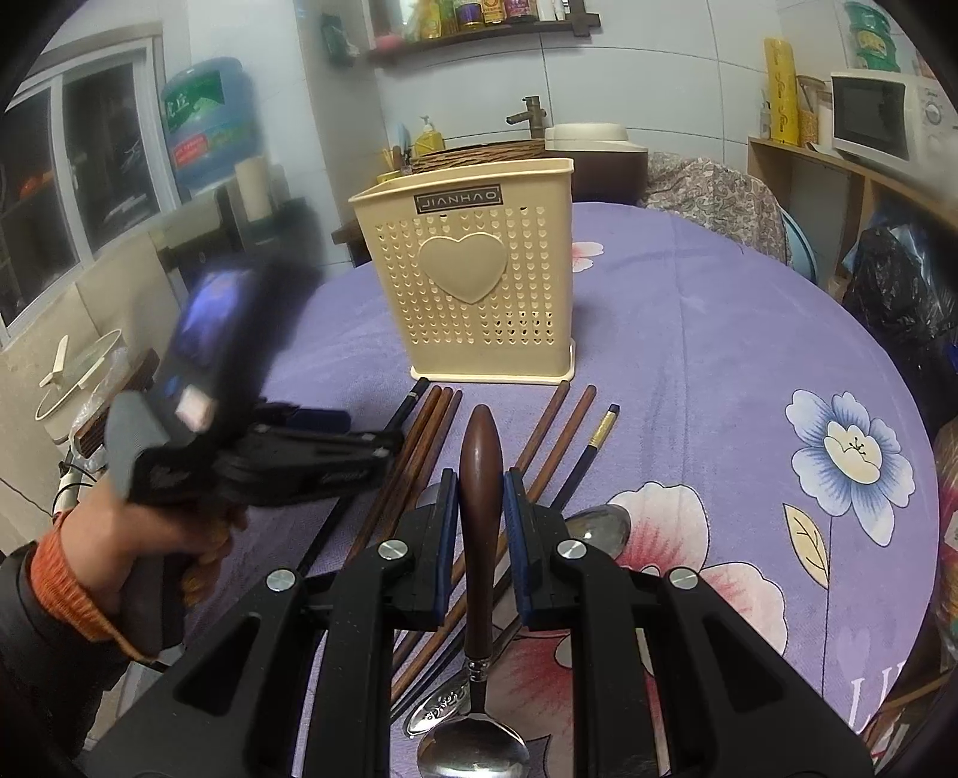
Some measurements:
width of the heart at pixel (x=467, y=269) ... 0.052 meters
farther object (the heart at pixel (x=467, y=269) | the spoon at pixel (x=603, y=528)) ... the heart
